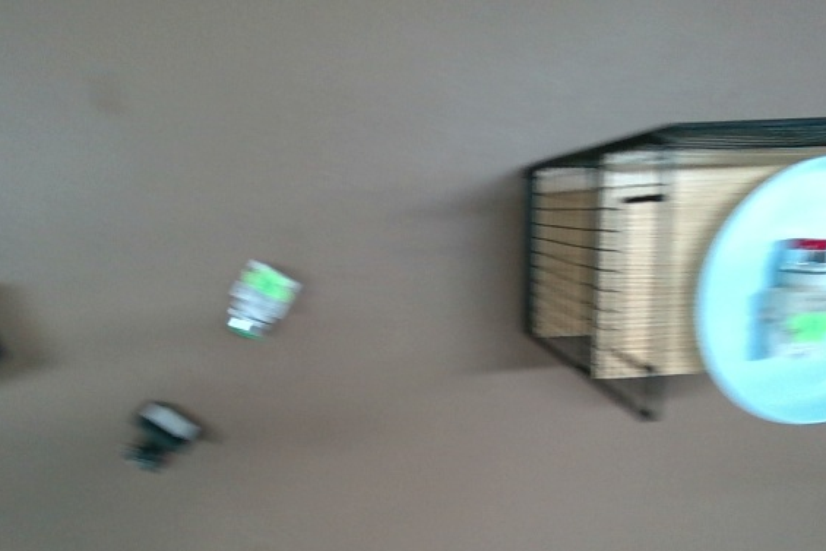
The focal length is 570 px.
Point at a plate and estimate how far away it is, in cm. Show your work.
Pixel: (823, 198)
Edges: (787, 168), (787, 423)
Size in pixels = 423 - 168 = 255 px
Physical size: about 17.7 cm
Depth = focal length * physical size / size in pixels = 570 * 17.7 / 255 = 39.6 cm
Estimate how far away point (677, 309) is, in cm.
39.2
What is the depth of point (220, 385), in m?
0.535
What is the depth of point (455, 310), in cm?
53.9
